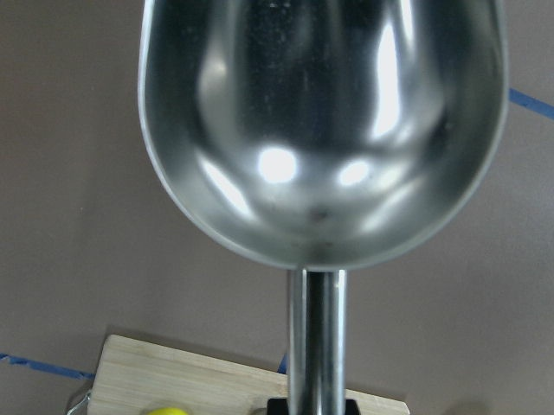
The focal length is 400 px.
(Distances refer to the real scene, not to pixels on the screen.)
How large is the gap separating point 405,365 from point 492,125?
372 millimetres

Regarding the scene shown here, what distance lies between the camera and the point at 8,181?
340mm

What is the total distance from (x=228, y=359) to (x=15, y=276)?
21.7 centimetres

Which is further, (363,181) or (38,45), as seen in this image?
(38,45)

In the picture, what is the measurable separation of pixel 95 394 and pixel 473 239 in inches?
15.88

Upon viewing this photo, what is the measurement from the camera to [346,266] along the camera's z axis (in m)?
0.111

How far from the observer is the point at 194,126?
0.130 m

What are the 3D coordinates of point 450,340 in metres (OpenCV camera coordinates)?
(0.186, 0.145, 0.432)

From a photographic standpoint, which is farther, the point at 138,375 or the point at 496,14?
the point at 138,375

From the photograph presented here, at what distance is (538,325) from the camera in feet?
1.433

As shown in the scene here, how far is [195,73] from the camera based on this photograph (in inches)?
5.20

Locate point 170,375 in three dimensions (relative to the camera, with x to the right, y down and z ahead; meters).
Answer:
(-0.106, 0.167, 0.394)

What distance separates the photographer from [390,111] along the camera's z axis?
0.439 ft

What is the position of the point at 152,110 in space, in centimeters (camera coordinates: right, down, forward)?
(-4.0, -3.1, 12.7)

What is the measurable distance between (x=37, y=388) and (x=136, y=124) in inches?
11.48

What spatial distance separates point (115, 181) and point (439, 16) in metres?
0.293

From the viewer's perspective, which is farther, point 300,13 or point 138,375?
point 138,375

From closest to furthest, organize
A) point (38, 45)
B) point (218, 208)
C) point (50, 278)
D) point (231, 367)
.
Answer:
point (218, 208) < point (38, 45) < point (50, 278) < point (231, 367)

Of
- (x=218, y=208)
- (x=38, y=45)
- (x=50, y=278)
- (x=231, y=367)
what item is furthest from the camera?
(x=231, y=367)

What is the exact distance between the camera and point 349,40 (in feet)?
0.435

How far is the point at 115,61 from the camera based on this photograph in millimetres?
320

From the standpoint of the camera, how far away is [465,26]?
0.133 m

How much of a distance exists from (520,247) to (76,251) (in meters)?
0.431
